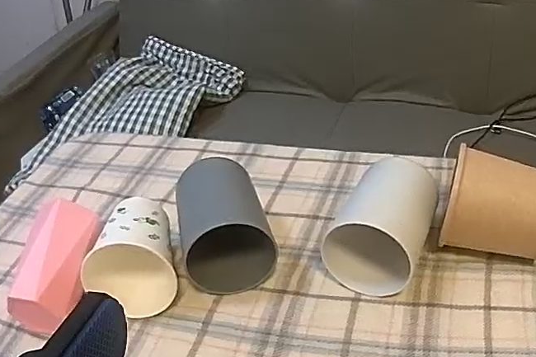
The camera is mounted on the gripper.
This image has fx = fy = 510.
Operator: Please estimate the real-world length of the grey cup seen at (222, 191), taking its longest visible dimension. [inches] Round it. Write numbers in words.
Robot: four inches
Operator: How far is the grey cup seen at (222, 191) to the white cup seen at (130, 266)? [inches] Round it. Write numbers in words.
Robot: four inches
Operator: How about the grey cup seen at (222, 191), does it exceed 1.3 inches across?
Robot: yes
